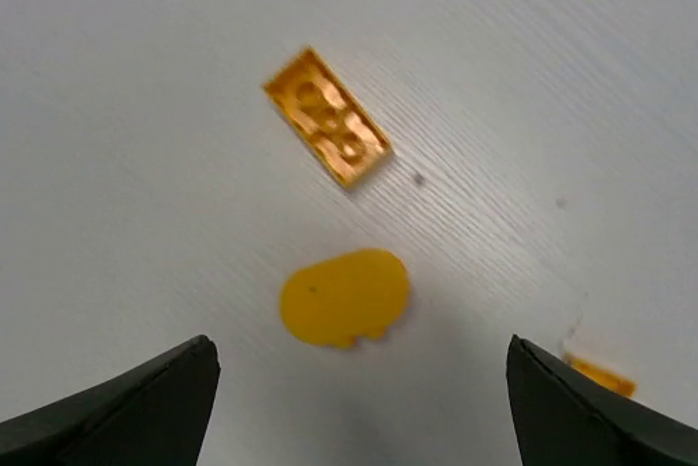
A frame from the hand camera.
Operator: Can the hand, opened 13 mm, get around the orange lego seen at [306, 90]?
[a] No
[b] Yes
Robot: [a]
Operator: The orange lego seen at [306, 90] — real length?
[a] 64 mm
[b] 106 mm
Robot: [a]
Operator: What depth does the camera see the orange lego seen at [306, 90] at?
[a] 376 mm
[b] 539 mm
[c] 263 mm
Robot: [c]
